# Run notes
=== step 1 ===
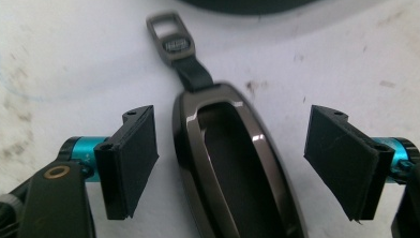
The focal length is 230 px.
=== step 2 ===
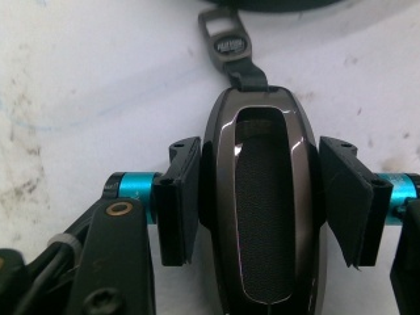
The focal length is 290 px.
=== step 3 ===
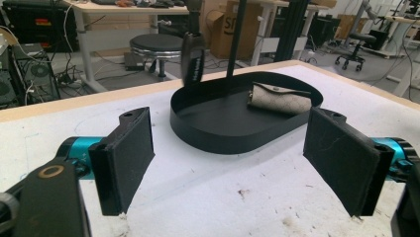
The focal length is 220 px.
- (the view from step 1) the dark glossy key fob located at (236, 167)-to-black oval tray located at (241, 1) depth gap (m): 0.063
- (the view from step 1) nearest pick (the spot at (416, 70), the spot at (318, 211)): spot at (318, 211)
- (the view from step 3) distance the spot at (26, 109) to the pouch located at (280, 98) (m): 0.391
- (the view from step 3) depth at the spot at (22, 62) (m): 1.191
